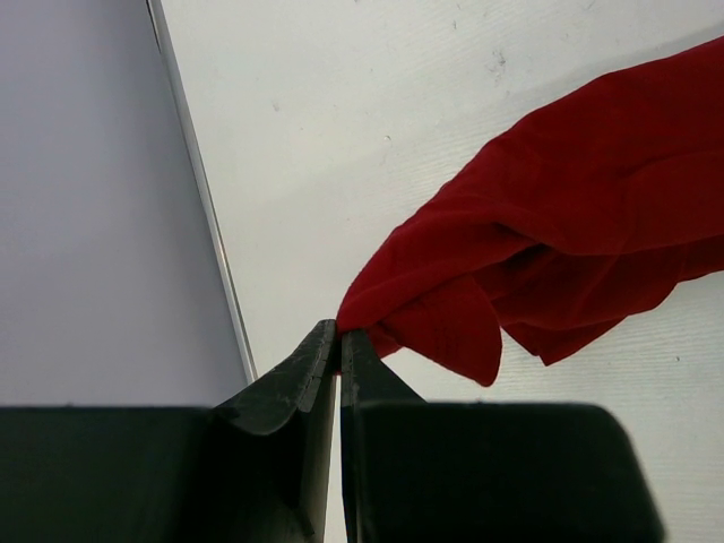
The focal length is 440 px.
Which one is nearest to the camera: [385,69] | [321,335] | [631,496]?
[631,496]

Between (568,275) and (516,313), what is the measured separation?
36 millimetres

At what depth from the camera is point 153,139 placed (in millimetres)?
468

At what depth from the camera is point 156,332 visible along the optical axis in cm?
43.5

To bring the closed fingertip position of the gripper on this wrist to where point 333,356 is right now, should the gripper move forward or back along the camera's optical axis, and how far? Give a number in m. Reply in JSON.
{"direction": "back", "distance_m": 0.035}

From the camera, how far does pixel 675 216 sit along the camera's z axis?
226 mm

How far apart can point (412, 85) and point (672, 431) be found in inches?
11.88

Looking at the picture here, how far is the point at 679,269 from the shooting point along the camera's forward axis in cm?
25.5

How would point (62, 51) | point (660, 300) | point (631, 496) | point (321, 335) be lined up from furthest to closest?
point (62, 51) → point (660, 300) → point (321, 335) → point (631, 496)

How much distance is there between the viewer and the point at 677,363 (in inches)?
11.10

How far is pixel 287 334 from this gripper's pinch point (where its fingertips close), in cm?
28.2

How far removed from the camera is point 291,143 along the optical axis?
1.275 ft

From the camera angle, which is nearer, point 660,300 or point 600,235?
point 600,235

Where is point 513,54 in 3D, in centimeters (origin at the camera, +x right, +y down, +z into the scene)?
(10.6, -15.3, 29.9)

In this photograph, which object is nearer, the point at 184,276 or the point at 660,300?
the point at 660,300

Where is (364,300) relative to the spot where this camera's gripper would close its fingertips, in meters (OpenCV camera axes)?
(0.008, -0.010, -0.007)

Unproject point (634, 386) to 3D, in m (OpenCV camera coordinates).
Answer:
(0.187, 0.073, 0.295)

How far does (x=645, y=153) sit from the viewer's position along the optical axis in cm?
23.1

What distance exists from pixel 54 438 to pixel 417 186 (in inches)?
12.96

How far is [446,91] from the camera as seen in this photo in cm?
32.2

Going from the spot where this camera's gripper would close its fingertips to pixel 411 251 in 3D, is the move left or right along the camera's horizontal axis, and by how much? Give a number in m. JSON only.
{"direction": "right", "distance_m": 0.026}

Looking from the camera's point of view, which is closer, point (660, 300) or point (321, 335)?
point (321, 335)

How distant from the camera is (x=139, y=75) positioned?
0.468 m

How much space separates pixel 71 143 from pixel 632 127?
0.437m

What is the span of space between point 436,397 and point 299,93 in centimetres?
28.1

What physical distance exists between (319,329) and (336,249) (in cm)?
25.4

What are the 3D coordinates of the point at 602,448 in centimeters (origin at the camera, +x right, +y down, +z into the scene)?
(1.8, 1.3, 3.3)
